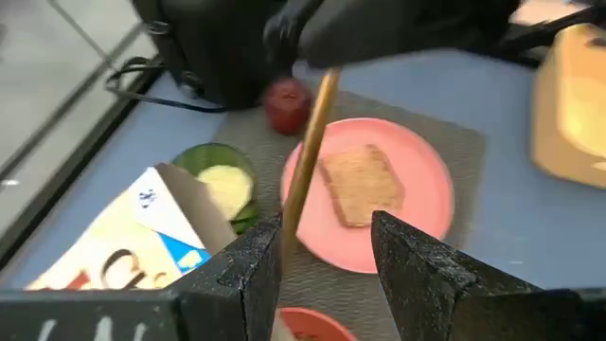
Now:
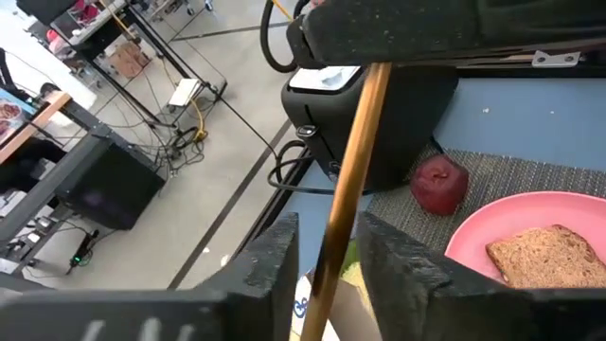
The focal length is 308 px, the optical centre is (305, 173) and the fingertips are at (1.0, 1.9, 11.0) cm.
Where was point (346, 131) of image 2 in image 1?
[205, 40]
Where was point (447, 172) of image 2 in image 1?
[296, 93]
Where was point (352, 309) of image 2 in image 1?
[204, 202]
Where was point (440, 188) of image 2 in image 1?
[289, 107]
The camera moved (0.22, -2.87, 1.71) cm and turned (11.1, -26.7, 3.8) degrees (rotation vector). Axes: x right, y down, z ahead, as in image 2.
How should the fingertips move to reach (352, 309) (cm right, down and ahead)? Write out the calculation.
Same point in image 1: (204, 202)
Lens distortion: small
With the camera's turn undone = (204, 202) rotated by (-11.1, 26.7, -3.8) degrees = (355, 265)
Shift in y = 265 - 309 = -44 px
Pixels from centre = 265 - 173 = 92 px
Depth = (focal length * move down - pixels from centre * move ahead) / shift = (308 * (-2.87) - 92 * 1.71) / (-44) = (-883.96 - 157.32) / (-44) = -1041.28 / (-44) = 23.7 cm
Right of the camera = (x - centre x) * depth / focal length = (352 - 305) * 23.7 / 308 = 3.6 cm
Down from the camera = (y - centre y) * depth / focal length = (309 - 173) * 23.7 / 308 = 10.5 cm
Offset = (right, down, depth) - fingertips = (3.6, 10.5, 23.7) - (1.0, 1.9, 11.0) = (2.6, 8.6, 12.7) cm
Is that point where the fingertips would close? no
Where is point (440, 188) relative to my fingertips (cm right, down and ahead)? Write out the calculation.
Same point in image 1: (289, 107)
Lens distortion: small
With the camera's turn undone = (289, 107) rotated by (-11.1, 26.7, -3.8) degrees = (437, 162)
Shift in y = 162 - 188 = -26 px
Pixels from centre = 162 - 173 = -11 px
Depth = (focal length * move down - pixels from centre * move ahead) / shift = (308 * (-2.87) - (-11) * 1.71) / (-26) = (-883.96 - (-18.81)) / (-26) = -865.15 / (-26) = 33.3 cm
Right of the camera = (x - centre x) * depth / focal length = (440 - 305) * 33.3 / 308 = 14.6 cm
Down from the camera = (y - centre y) * depth / focal length = (188 - 173) * 33.3 / 308 = 1.6 cm
Offset = (right, down, depth) - fingertips = (14.6, 1.6, 33.3) - (1.0, 1.9, 11.0) = (13.6, -0.3, 22.3) cm
Is that point where the fingertips would close? no
